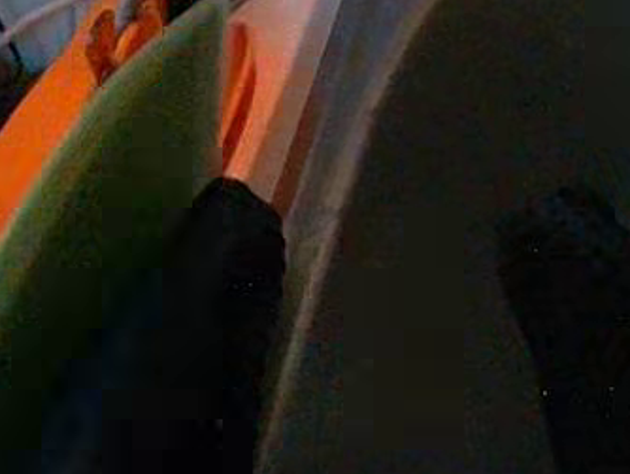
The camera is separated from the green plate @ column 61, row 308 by 2.7 inches.
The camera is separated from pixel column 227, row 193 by 3.6 inches.
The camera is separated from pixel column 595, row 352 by 3.0 inches.
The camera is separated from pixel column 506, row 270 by 3.9 inches.
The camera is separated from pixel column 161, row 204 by 3.2 inches.
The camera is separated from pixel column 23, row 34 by 23.7 inches.
